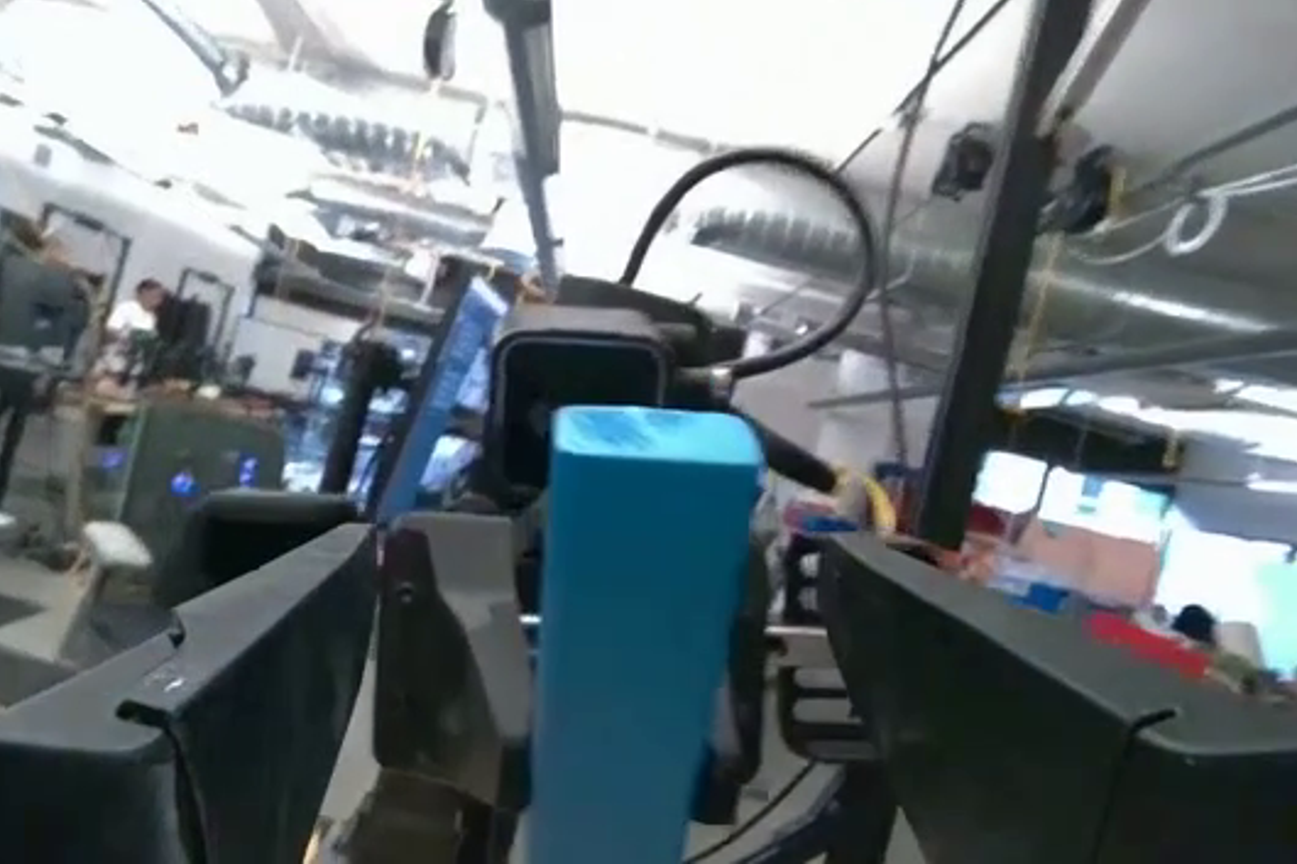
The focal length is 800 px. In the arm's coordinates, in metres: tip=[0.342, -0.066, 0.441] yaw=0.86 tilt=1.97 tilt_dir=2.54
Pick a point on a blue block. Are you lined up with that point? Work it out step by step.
Blue block: at (657, 471)
Where the gripper would land if it went straight down: (578, 709)
Offset right in the image: about 0.001 m
Offset up in the image: about -0.019 m, after correcting for the viewing angle (in raw pixels, the point is above the landing spot)
Image right, in the arm's axes = (cos(yaw), sin(yaw)) = (cos(0.86), sin(0.86)) = (0.652, 0.758)
Image up, in the arm's axes = (-sin(yaw), cos(yaw)) = (-0.758, 0.652)
Move = offset right * image right + offset up * image up = 0.001 * (0.652, 0.758) + (-0.019) * (-0.758, 0.652) = (0.015, -0.012) m
New position = tip + move = (0.342, -0.066) + (0.015, -0.012) = (0.357, -0.078) m
Distance to move = sqrt(0.015^2 + (-0.012)^2) = 0.019 m
Lined up (within 0.02 m)? 0.019 < 0.02, so yes
